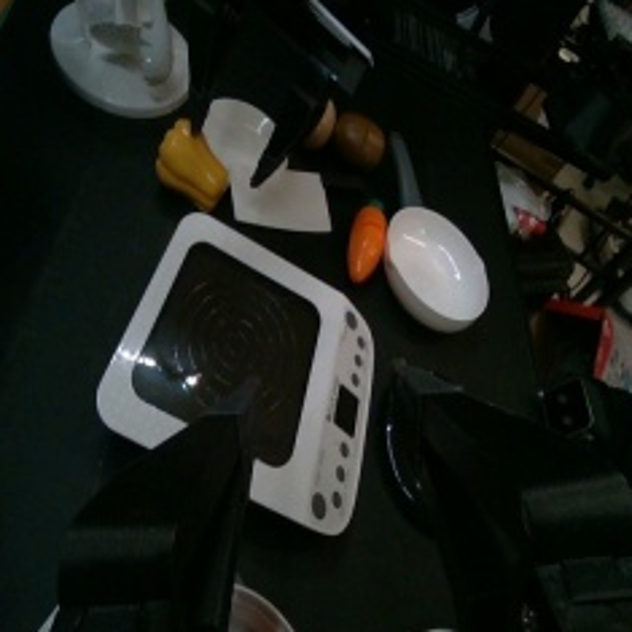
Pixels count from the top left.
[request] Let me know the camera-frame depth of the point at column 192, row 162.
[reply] 33.2 centimeters
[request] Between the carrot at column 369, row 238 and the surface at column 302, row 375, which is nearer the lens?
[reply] The surface at column 302, row 375
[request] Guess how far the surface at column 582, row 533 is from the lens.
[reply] 7.1 centimeters
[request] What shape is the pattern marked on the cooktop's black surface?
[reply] Concentric circles
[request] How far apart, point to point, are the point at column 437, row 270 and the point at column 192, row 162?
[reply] 24.0 centimeters
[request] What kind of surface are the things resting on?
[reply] A dark, nearly black tabletop
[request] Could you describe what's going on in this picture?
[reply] A dark table holds a white cooktop with a black top, along with a small white pan, an orange carrot, a yellow pepper and a few other items. Black gripper parts reach in from the bottom and the top. Cluttered items are visible off to the right, beyond the table.
